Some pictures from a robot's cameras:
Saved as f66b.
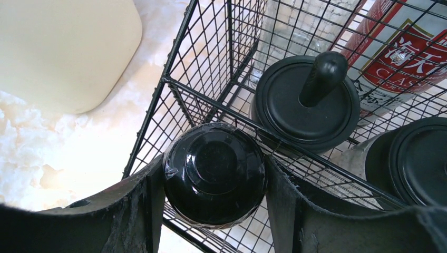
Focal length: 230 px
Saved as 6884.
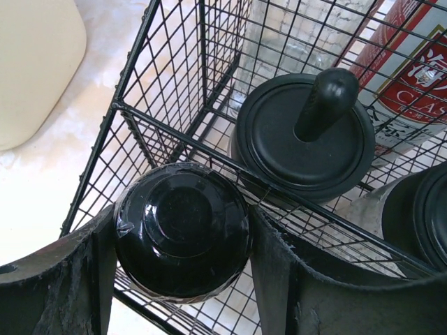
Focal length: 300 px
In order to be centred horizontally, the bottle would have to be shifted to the left.
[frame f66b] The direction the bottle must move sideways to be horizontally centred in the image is left.
